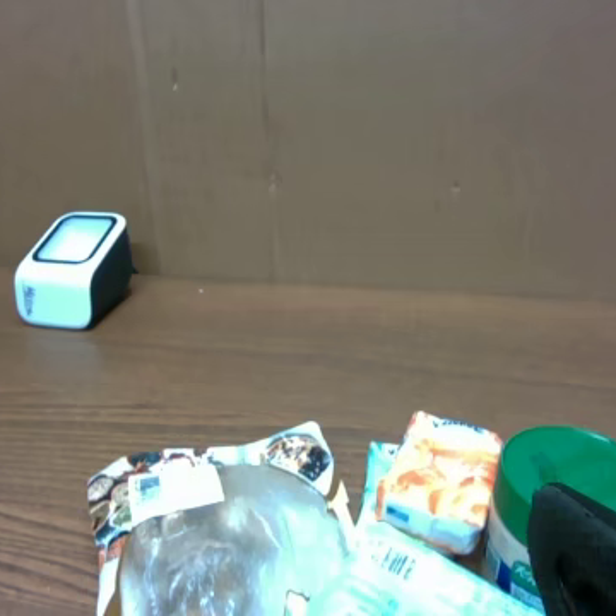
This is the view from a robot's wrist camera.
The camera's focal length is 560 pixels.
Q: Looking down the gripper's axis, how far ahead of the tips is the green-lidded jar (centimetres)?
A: 12.8
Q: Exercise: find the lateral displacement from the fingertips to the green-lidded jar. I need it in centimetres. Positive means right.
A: 13.5
